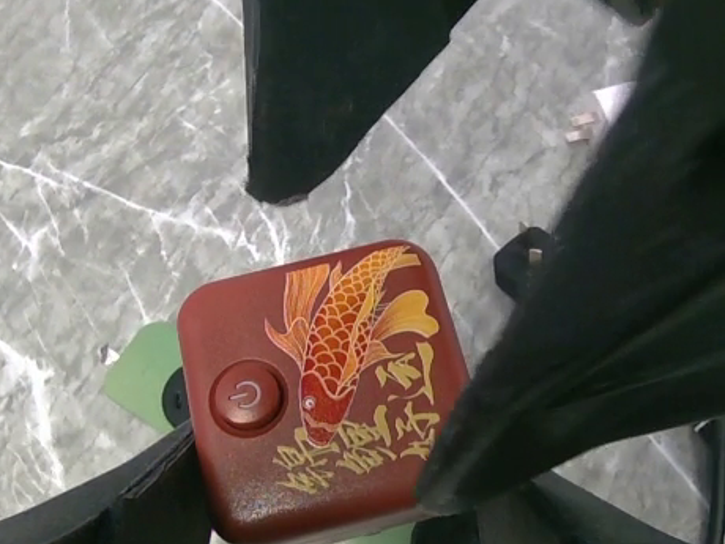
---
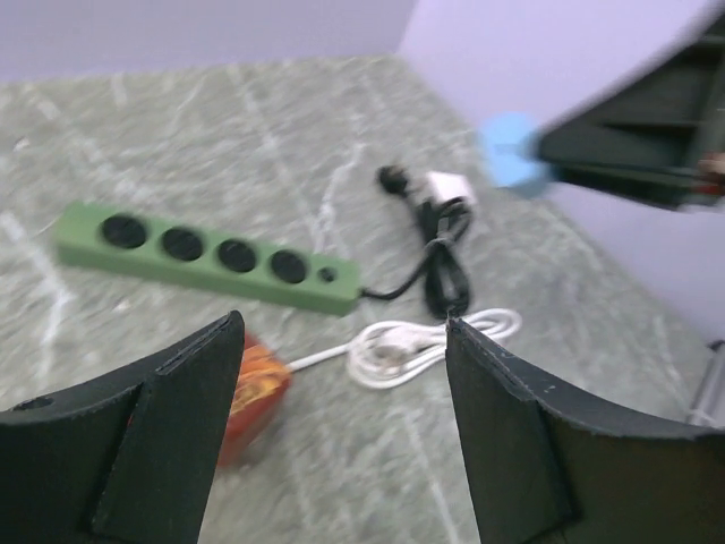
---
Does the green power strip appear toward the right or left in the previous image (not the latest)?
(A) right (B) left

(B)

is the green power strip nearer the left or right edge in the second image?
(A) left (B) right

(A)

